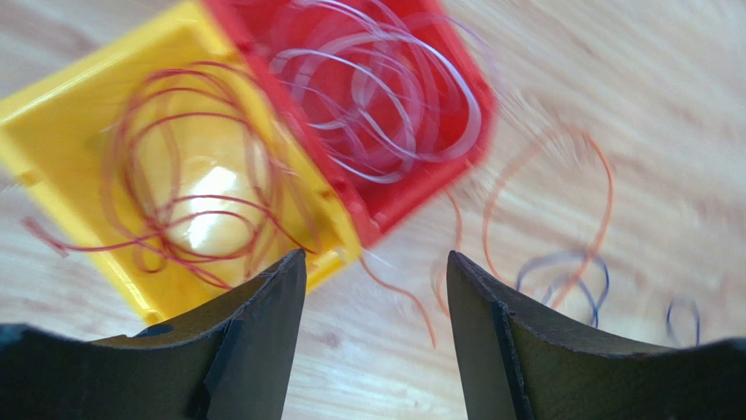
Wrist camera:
### I need the approach-axis distance from the fingertips to the red bin at [429, 184]. [centimetres]
11.3

### The red bin at [429, 184] left of the gripper?
No.

### Can you tell me the distance from the gripper's fingers to the yellow bin at [52, 166], in centimetres?
17.3

